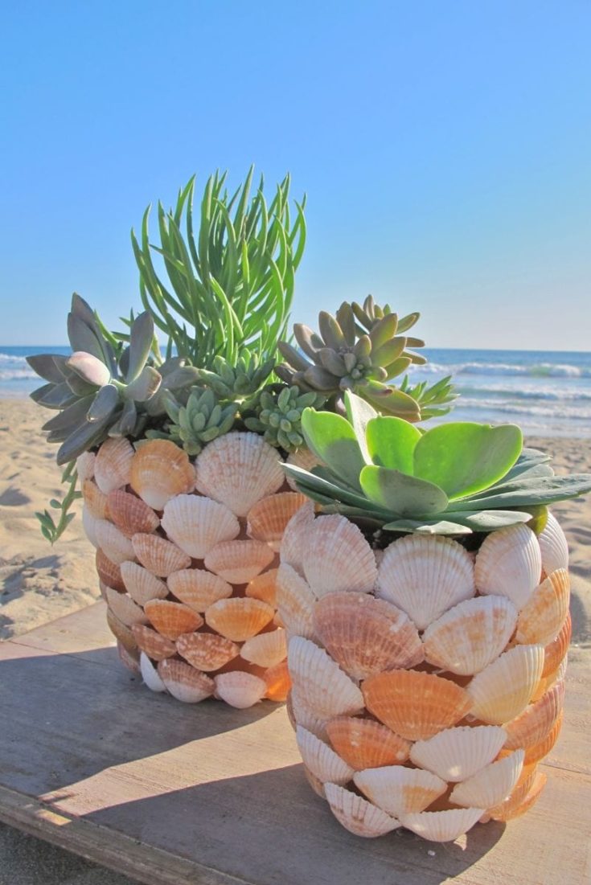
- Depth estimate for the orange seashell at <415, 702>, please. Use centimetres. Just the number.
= 51.5
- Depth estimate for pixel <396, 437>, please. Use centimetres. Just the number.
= 54.2
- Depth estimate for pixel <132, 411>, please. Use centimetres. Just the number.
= 66.9
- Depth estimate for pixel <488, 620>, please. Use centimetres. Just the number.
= 51.0
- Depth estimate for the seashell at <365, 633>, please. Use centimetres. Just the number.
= 51.6
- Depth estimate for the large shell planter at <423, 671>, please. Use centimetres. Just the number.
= 51.5
